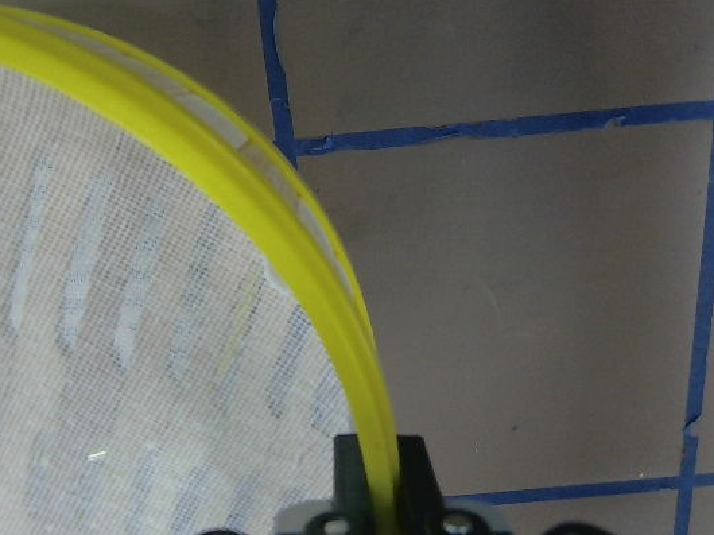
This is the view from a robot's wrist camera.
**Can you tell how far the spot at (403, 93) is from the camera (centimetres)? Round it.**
33

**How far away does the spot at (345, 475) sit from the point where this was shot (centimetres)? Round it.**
14

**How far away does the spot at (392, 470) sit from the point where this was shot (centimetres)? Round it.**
14

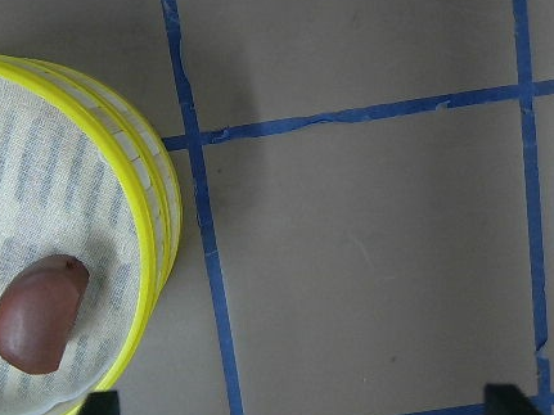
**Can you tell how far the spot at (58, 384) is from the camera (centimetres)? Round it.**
35

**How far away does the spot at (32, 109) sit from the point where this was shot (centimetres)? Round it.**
33

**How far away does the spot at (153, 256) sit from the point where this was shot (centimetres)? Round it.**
31

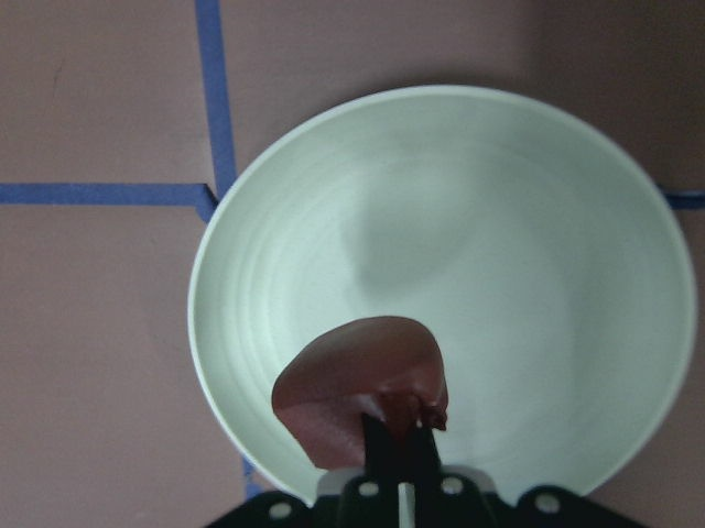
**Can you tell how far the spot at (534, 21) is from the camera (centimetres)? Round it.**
18

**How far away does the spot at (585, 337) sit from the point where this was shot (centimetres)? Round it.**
22

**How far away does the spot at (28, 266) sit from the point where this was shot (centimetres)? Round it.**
25

